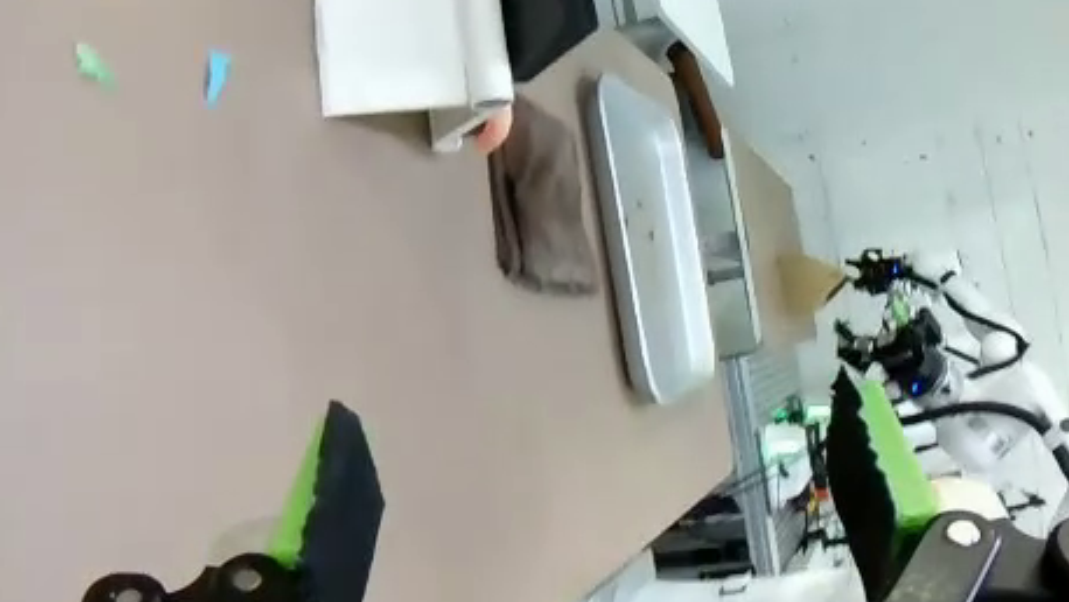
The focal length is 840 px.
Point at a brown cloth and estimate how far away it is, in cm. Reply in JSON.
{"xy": [547, 255], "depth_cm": 68.5}
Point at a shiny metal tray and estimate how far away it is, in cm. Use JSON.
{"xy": [657, 143], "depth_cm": 112.5}
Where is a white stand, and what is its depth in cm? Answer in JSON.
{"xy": [411, 40], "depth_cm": 48.4}
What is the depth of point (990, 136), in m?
3.999
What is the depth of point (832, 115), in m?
4.381
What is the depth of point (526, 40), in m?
0.481
